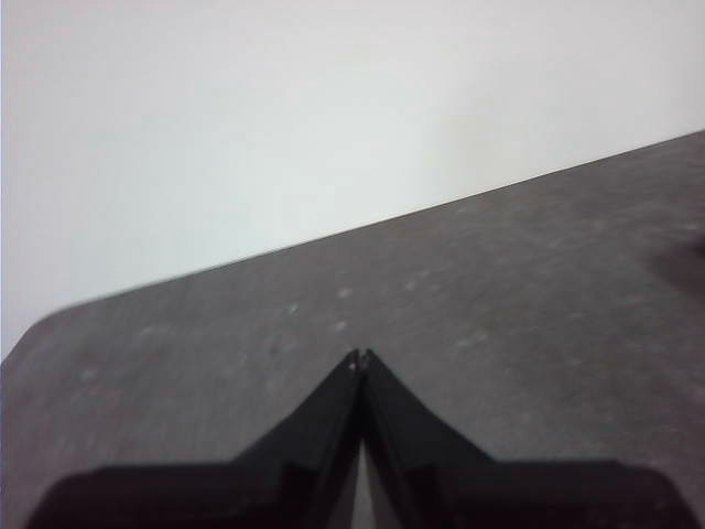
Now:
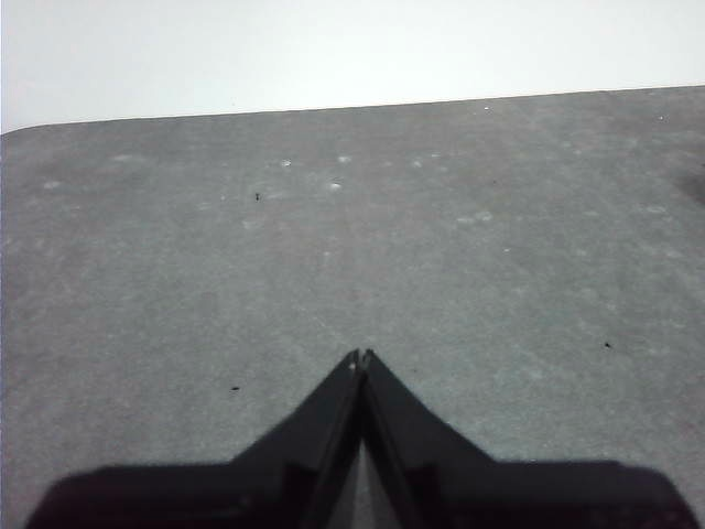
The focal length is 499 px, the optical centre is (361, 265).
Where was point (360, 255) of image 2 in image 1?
hidden
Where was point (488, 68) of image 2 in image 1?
[456, 174]
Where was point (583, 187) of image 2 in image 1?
[563, 286]
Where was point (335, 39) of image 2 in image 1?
[316, 180]
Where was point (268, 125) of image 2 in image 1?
[270, 267]
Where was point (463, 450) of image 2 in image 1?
on the gripper
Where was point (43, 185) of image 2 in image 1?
[83, 377]
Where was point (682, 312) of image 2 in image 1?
[672, 412]
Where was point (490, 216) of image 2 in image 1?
[487, 334]
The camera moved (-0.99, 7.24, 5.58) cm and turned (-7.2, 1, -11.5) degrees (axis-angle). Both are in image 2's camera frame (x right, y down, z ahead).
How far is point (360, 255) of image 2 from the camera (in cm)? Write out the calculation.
Match in image 1: hidden, so can't triangulate
Depth by eye ≈ 39.5 cm
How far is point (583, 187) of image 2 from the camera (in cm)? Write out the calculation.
Match in image 1: (563, 286)
Lens distortion: small
With the camera's turn undone = (563, 286) rotated by (7.2, -1, 11.5) degrees = (551, 262)
Shift in y = 262 − 187 = 75 px
Pixels from centre = 262 − 265 = -3 px
Depth = (focal length × move down − pixels from centre × move ahead) / shift = (499 × 7.24 − (-3) × 5.58) / 75 = (3612.76 − (-16.74)) / 75 = 3629.5 / 75 = 48.4 cm
